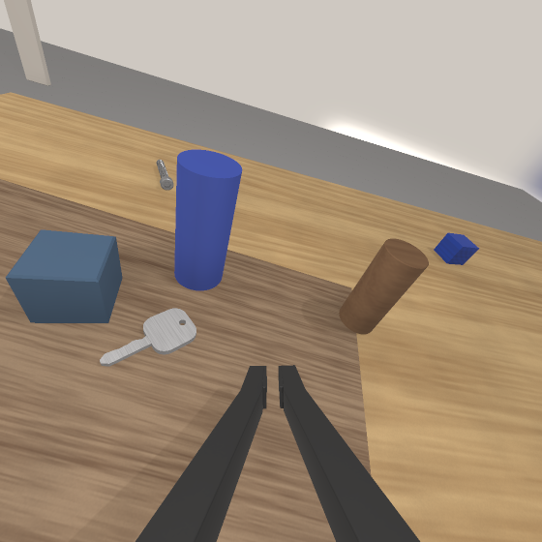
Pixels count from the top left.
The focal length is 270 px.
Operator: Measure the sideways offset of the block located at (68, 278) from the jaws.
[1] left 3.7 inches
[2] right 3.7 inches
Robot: 1
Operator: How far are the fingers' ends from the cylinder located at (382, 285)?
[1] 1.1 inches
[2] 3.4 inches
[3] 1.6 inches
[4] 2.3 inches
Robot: 2
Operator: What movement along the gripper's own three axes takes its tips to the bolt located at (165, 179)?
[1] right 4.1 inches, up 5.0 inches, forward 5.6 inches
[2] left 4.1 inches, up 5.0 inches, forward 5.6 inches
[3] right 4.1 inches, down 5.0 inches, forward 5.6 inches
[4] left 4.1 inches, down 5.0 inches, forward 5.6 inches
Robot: 2
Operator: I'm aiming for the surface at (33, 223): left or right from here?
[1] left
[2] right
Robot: 1
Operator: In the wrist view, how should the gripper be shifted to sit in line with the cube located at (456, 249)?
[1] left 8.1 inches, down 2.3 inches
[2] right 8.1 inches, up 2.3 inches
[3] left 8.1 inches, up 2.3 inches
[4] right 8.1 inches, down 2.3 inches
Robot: 2
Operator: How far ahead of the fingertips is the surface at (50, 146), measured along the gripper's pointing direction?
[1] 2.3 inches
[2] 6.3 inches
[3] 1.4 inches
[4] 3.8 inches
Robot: 2
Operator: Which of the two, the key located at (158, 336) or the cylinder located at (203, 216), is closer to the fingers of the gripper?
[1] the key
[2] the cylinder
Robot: 1
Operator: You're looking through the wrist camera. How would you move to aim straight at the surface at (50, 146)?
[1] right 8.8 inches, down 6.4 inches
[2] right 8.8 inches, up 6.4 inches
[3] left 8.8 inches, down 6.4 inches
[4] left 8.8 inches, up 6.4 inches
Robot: 4
